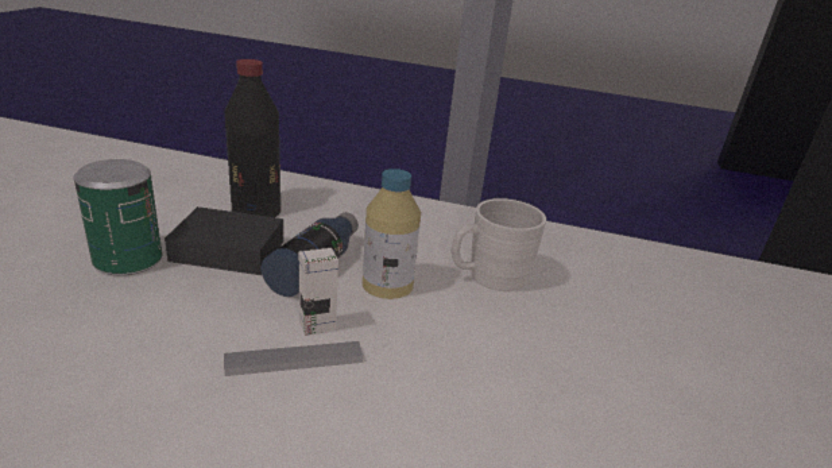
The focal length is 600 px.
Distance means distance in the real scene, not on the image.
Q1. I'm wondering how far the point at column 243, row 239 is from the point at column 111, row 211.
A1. 13.9 cm

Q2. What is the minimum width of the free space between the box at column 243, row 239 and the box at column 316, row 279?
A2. 10.1 cm

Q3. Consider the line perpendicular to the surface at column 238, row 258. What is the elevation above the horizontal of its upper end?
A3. 0°

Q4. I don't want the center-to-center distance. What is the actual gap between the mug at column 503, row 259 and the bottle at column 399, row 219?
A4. 4.2 cm

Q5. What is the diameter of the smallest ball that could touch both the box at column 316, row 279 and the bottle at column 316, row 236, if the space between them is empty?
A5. 3.5 cm

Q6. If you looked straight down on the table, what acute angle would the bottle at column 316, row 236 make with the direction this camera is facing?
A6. 20°

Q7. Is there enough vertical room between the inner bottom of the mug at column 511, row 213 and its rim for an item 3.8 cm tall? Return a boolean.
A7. True

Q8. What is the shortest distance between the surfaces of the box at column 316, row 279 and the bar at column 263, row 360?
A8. 2.6 cm

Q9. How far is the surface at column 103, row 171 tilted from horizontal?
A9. 0°

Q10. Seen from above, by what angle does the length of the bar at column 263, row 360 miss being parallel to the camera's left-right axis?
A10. 15°

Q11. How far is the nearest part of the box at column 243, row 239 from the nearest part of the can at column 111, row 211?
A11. 0.7 cm

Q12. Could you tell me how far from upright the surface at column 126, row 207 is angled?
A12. 0°

